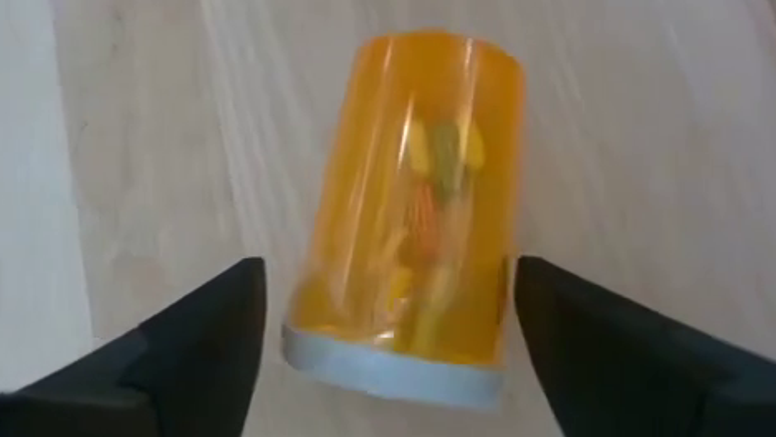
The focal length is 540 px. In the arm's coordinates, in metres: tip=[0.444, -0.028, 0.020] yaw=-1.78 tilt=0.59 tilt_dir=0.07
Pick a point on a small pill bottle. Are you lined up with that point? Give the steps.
Small pill bottle: at (397, 303)
Going straight down, the gripper lands at: (394, 283)
Gap right in the picture ≈ 0.002 m
Gap up in the picture ≈ -0.004 m
Picture right, in the arm's axes = (cos(yaw), sin(yaw)) = (cos(-1.78), sin(-1.78)) = (-0.208, -0.978)
Picture up, in the arm's axes = (-sin(yaw), cos(yaw)) = (0.978, -0.208)
Move = gap right × picture right + gap up × picture up = 0.002 × (-0.208, -0.978) + (-0.004) × (0.978, -0.208) = (-0.004, -0.001) m
Goal = tip + move = (0.444, -0.028) + (-0.004, -0.001) = (0.440, -0.029) m
Distance to move = √((-0.004)² + (-0.001)²) = 0.004 m
Lined up (within 0.02 m)? 0.004 < 0.02, so yes
